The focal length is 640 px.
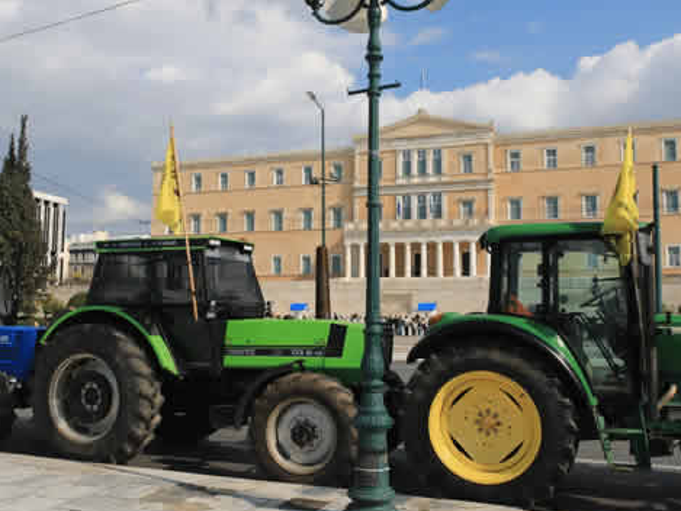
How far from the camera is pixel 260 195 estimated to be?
70021mm

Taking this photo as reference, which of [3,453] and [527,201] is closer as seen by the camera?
[3,453]

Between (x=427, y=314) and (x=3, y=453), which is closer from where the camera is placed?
(x=3, y=453)

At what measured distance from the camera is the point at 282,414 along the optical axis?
21.2 ft

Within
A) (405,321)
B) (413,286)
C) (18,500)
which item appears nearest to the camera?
(18,500)

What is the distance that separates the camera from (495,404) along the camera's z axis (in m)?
5.74

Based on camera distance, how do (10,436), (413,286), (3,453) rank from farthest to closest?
(413,286) → (10,436) → (3,453)

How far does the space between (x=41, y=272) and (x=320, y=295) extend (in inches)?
966

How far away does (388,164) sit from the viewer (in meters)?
65.4

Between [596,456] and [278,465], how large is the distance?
4153 millimetres

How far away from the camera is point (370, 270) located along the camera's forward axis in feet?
16.7

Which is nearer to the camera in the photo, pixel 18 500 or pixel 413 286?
pixel 18 500

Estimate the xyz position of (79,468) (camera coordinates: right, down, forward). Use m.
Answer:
(-2.72, 2.22, 6.56)

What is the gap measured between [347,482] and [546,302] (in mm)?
2631

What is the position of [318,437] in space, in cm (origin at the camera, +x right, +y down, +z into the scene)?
(-22, 182, 635)

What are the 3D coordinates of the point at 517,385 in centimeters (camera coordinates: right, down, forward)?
(156, 114, 562)

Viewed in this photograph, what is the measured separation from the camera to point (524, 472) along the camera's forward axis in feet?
18.0

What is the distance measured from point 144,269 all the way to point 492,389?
13.7 feet

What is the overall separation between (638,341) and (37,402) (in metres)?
6.42

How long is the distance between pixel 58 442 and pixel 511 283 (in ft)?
17.5

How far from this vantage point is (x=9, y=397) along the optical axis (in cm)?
782

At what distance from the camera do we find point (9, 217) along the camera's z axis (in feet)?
119

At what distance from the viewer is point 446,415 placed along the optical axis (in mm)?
5880
